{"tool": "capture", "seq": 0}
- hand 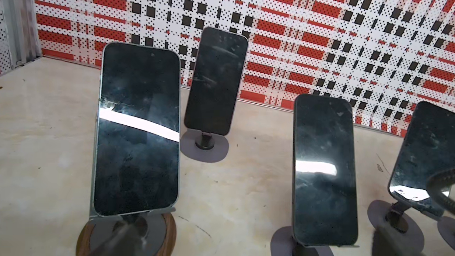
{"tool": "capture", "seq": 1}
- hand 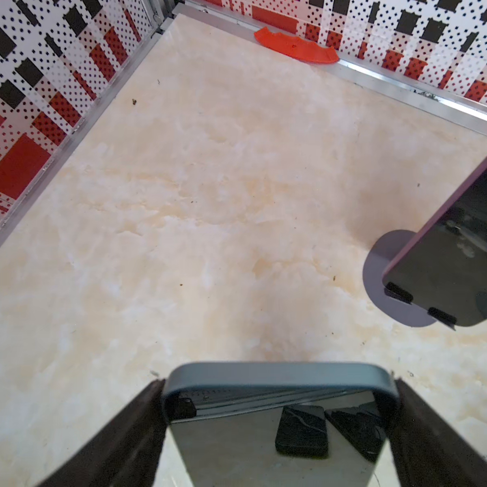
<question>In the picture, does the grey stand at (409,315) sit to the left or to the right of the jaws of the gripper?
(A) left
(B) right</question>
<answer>B</answer>
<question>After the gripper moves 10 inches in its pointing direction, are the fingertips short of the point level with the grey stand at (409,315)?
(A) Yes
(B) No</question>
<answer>B</answer>
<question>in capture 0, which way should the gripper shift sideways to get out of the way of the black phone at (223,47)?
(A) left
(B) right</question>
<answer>B</answer>
